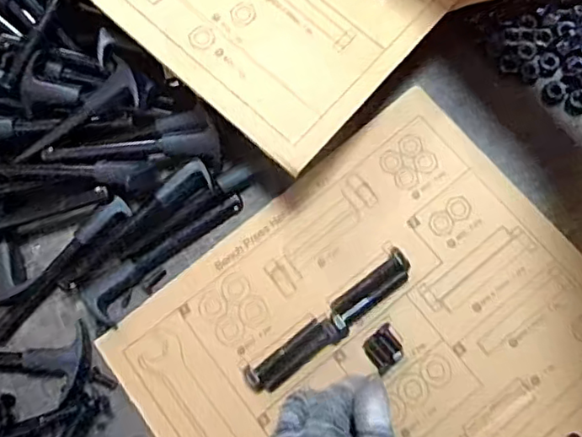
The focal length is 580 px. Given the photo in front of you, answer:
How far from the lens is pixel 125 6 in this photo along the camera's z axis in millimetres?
401

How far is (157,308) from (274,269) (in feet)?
0.29

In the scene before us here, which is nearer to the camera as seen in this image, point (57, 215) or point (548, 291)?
point (548, 291)

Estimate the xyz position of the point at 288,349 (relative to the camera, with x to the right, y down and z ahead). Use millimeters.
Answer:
(-1, 87, 398)

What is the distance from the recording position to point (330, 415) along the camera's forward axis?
34.2 centimetres

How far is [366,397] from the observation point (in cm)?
35.6

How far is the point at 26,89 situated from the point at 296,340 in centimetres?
27.2

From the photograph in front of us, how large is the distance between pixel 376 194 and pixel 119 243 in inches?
7.52

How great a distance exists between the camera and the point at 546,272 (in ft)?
1.29

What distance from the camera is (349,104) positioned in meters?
0.39

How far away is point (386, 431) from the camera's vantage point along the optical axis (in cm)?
34.9

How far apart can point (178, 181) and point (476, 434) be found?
26.5 centimetres

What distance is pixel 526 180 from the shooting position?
41.2 centimetres

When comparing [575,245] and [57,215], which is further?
[57,215]

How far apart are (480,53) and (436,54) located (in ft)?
0.11

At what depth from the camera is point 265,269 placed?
1.385ft

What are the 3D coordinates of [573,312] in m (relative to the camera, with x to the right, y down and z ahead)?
(0.189, 0.063, 0.385)

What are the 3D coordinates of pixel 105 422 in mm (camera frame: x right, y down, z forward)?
(-125, 138, 414)

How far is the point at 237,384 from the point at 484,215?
8.17 inches

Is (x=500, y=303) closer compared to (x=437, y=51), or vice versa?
(x=500, y=303)

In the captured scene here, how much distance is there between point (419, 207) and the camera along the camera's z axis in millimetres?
416
